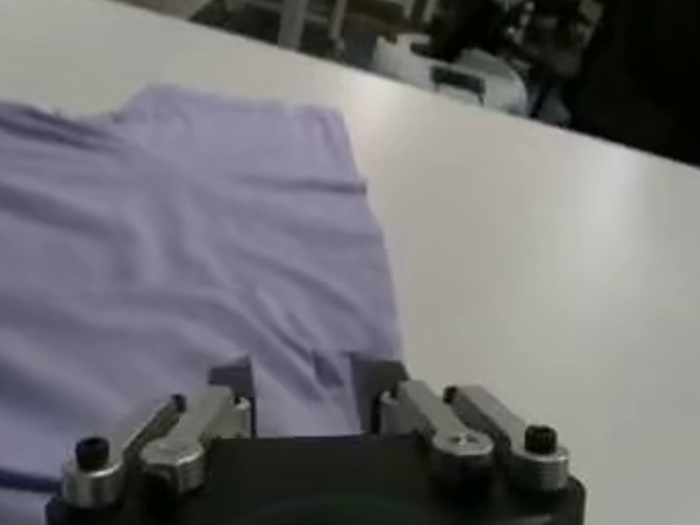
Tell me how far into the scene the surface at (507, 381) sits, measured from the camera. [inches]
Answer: around 13.7 inches
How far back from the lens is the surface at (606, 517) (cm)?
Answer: around 29.2 centimetres
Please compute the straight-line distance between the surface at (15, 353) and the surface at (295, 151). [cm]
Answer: around 25.8 centimetres
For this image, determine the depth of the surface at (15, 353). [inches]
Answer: around 11.1 inches
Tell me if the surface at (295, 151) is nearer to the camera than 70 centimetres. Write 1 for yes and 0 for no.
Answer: 1
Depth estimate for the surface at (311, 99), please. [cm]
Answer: around 56.7 centimetres
